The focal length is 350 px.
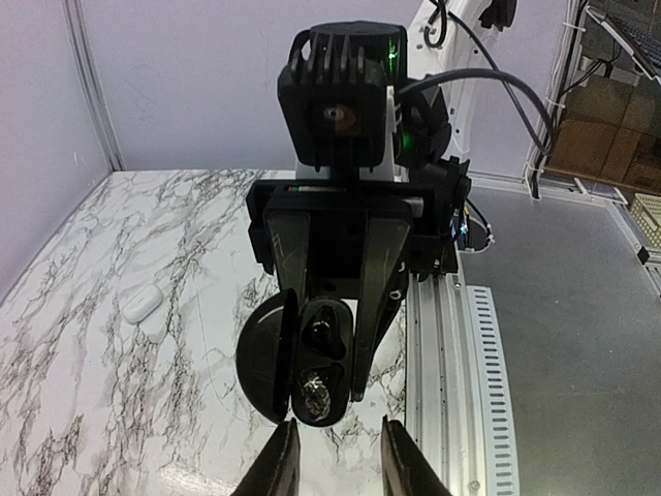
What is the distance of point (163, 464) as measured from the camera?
0.296 m

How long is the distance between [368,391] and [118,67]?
0.824m

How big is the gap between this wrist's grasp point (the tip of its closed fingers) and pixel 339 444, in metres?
0.270

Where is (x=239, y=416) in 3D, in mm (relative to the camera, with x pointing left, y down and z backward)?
(107, 176, -343)

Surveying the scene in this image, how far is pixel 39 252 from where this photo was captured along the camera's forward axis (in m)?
0.534

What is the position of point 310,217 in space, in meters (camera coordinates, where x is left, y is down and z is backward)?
(0.012, -0.017, -0.160)

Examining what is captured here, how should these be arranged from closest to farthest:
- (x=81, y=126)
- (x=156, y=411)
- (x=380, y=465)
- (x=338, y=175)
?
(x=338, y=175) < (x=380, y=465) < (x=156, y=411) < (x=81, y=126)

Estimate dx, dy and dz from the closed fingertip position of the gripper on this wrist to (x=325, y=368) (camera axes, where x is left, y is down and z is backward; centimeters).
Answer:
(0.5, -1.4, -2.4)

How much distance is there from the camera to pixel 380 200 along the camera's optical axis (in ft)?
0.540

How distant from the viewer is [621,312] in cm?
43.1

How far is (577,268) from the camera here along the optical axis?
50.3 cm

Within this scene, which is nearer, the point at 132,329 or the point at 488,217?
the point at 132,329

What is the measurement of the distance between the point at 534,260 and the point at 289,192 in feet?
1.620

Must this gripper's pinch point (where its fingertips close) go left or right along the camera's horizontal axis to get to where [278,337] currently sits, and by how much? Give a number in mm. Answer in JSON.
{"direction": "left", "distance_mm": 20}

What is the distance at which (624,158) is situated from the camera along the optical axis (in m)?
2.077

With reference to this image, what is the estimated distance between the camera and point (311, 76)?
0.099 meters

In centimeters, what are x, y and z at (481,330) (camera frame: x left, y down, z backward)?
(-19.0, 9.8, -42.5)

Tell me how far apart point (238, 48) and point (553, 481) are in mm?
837

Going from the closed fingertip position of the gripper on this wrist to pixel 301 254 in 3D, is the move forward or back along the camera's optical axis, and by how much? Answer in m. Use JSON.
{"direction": "forward", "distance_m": 0.056}

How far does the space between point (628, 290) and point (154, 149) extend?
105.8 cm

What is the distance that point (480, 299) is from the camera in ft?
1.515

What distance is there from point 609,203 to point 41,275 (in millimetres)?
1220

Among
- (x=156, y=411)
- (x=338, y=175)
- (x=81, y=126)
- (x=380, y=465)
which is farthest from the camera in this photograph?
(x=81, y=126)

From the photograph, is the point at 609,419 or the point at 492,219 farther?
the point at 492,219

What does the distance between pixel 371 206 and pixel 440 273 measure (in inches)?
14.26

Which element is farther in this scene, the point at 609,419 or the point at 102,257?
the point at 102,257

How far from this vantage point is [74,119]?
61.0cm
